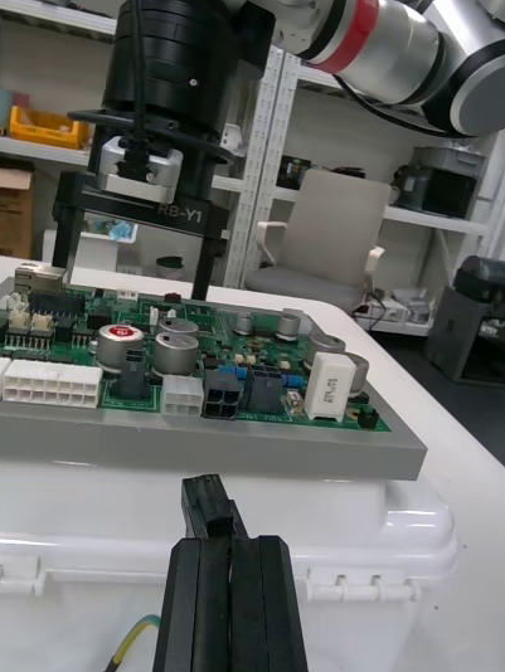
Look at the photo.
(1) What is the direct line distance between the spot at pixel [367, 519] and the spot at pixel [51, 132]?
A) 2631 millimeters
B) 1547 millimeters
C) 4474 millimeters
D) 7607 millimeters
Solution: A
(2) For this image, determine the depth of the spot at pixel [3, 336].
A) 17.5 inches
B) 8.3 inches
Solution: B
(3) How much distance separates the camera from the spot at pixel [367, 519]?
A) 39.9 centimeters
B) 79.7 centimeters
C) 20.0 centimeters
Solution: C
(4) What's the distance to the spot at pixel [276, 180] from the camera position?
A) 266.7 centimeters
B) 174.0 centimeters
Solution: A
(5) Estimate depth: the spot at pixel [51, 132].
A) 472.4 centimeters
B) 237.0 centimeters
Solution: B
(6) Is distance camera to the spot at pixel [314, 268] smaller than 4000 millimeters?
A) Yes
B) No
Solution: A
